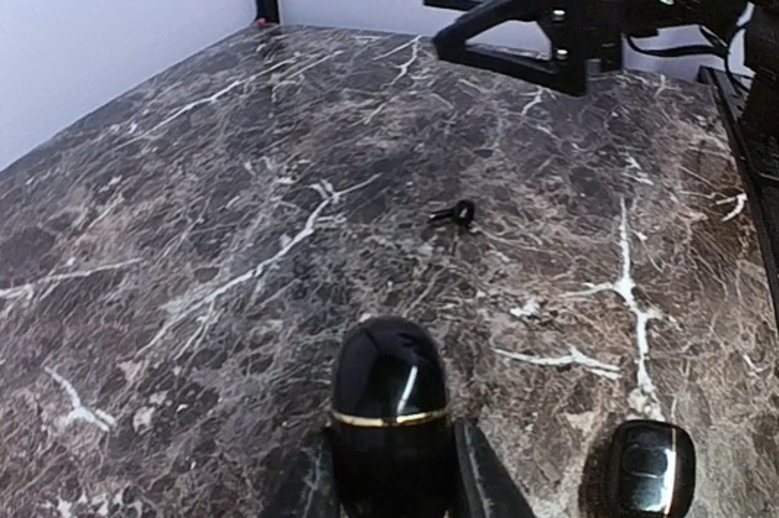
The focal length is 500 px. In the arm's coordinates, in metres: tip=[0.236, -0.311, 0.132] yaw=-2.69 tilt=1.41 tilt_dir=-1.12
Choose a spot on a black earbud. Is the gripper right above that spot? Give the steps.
Black earbud: at (390, 408)
Where the gripper would land: (395, 451)
Gap right in the picture ≈ 0.000 m
Gap up in the picture ≈ -0.003 m
Picture right, in the arm's axes = (cos(yaw), sin(yaw)) = (cos(-2.69), sin(-2.69)) = (-0.900, -0.436)
Picture up, in the arm's axes = (-sin(yaw), cos(yaw)) = (0.436, -0.900)
Move = gap right · picture right + gap up · picture up = 0.000 · (-0.900, -0.436) + (-0.003) · (0.436, -0.900) = (-0.001, 0.003) m
New position = tip + move = (0.236, -0.311) + (-0.001, 0.003) = (0.235, -0.308) m
Length of the move = √((-0.001)² + 0.003²) = 0.003 m
Lined up (within 0.02 m)? 0.003 < 0.02, so yes
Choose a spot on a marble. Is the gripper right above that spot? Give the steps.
Marble: at (147, 293)
Where the gripper would land: (395, 451)
Gap right in the picture ≈ -0.160 m
Gap up in the picture ≈ 0.163 m
Picture right, in the arm's axes = (cos(yaw), sin(yaw)) = (cos(-2.69), sin(-2.69)) = (-0.900, -0.436)
Picture up, in the arm's axes = (-sin(yaw), cos(yaw)) = (0.436, -0.900)
Move = gap right · picture right + gap up · picture up = -0.160 · (-0.900, -0.436) + 0.163 · (0.436, -0.900) = (0.215, -0.077) m
New position = tip + move = (0.236, -0.311) + (0.215, -0.077) = (0.451, -0.388) m
Length of the move = √(0.215² + (-0.077)²) = 0.228 m
Lined up (within 0.02 m)? 0.228 ≥ 0.02, so no
